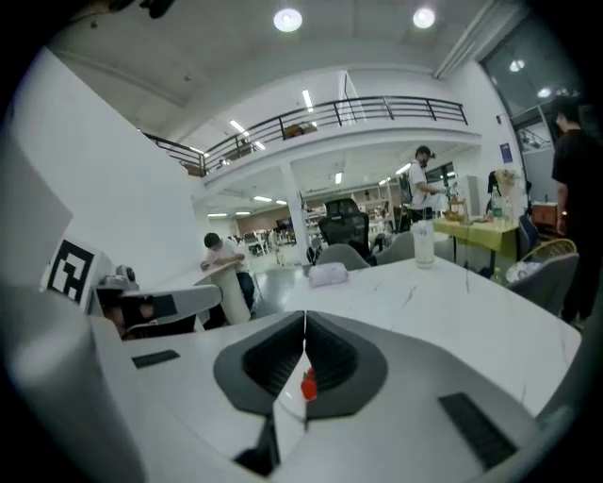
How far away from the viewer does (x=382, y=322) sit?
316 mm

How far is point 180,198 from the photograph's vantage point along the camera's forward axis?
1445mm

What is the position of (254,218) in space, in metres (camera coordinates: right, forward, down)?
(-1.823, 5.038, -0.873)

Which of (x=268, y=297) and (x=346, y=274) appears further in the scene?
(x=268, y=297)

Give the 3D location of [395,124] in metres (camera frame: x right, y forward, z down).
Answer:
(2.056, 2.360, -2.656)

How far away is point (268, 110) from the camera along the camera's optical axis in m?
4.056

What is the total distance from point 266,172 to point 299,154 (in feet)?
3.155

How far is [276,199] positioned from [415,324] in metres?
4.824

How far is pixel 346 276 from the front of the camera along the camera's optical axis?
1.923 feet

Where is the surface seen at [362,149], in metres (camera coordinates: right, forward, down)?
(1.382, 2.929, -2.217)

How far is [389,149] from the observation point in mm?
2994

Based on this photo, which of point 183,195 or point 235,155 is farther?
point 235,155

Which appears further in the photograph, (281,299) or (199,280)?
(281,299)

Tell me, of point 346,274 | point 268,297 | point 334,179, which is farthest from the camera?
point 334,179

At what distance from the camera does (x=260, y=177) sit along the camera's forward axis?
3.615 m

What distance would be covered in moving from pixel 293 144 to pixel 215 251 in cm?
273.0

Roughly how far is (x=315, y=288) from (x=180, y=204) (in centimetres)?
194.5

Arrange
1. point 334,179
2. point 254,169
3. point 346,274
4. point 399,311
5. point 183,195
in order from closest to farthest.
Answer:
point 399,311
point 346,274
point 183,195
point 254,169
point 334,179

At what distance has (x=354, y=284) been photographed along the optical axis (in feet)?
1.810

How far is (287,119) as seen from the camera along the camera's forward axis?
9.946 ft

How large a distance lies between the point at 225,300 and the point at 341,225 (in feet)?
4.834

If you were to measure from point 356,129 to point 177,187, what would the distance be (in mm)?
3455

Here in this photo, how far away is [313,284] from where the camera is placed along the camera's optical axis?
605 mm
